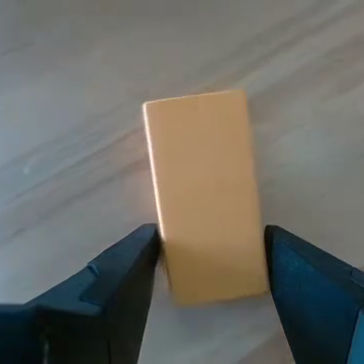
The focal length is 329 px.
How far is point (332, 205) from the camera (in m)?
0.113
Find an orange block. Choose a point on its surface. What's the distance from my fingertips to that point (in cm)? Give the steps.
Where the fingertips would meet: at (214, 242), depth ≈ 11.0 cm
Orange block: at (205, 192), depth ≈ 9.5 cm
Ahead = object depth − fingertip depth = 9.5 − 11.0 = -1.5 cm
Right of the fingertips ≈ -0.4 cm
Down from the fingertips ≈ -1.7 cm
Straight-line distance = √(ahead² + right² + down²) = √((-1.5)² + (-0.4)² + (-1.7)²) = 2.3 cm
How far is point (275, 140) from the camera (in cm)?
11.0
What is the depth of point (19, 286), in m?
0.106
